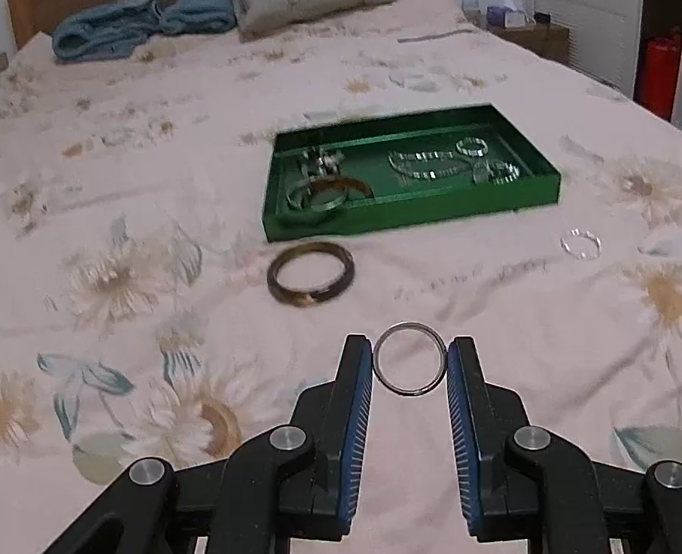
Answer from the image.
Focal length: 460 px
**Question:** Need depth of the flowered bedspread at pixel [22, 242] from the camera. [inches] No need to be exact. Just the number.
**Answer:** 21

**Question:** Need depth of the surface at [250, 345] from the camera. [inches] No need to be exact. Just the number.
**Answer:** 14

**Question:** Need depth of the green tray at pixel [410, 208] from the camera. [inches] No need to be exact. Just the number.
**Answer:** 17

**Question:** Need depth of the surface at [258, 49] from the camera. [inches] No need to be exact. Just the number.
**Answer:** 46

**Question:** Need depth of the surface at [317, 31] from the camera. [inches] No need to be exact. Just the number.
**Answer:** 48

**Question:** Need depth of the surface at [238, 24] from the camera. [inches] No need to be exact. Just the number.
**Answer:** 53

